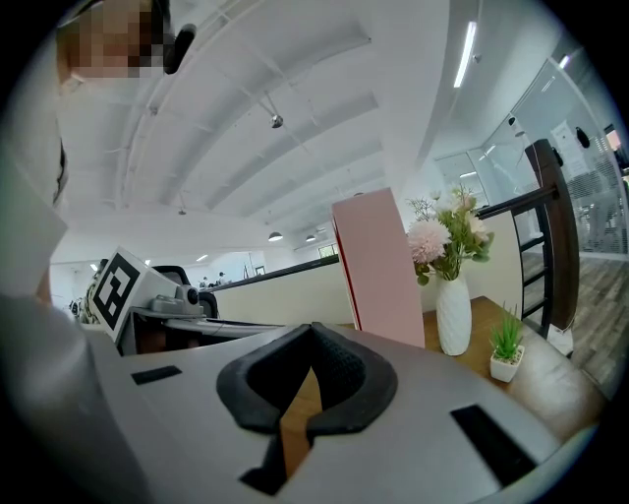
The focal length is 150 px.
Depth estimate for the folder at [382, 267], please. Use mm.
approximately 120 mm

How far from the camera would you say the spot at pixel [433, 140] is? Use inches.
approximately 57.1 in

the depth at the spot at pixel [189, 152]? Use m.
approximately 2.037 m

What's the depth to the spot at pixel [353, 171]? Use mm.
approximately 3935 mm

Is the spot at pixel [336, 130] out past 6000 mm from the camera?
no

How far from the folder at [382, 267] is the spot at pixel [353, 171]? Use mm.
approximately 4576 mm

